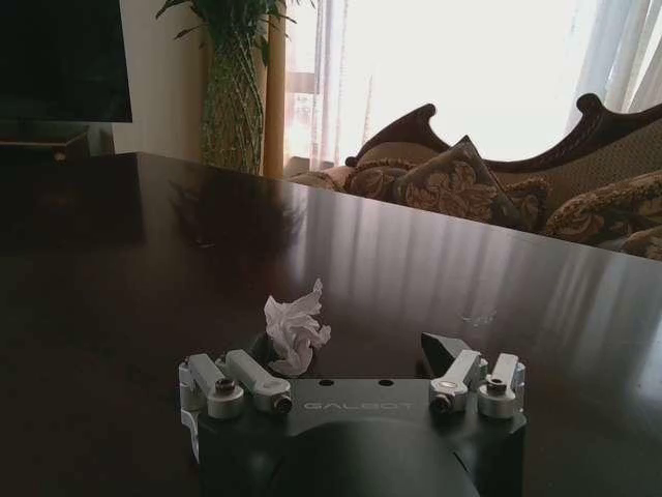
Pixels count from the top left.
Operator: What's the depth to the wad seen at 296,331?
Robot: 0.7 feet.
Operator: depth from camera for the tabletop seen at 124,259
Robot: 1.0 feet.
Operator: Which of the spot at 160,281 or the spot at 129,56 is the shorter distance from the camera?
Robot: The spot at 160,281.
Operator: Which is further into the scene, the spot at 534,183 or the spot at 347,171?
Robot: The spot at 347,171.
Operator: i need the depth for the spot at 160,75
Robot: 8.0 feet.
Operator: Assess if the spot at 144,87 is at a larger distance from the camera than the spot at 467,195. Reply YES or NO.
Robot: YES.
Operator: How far are the tabletop seen at 124,259 and the wad seen at 296,331 from each other?
Robot: 0.5 feet.
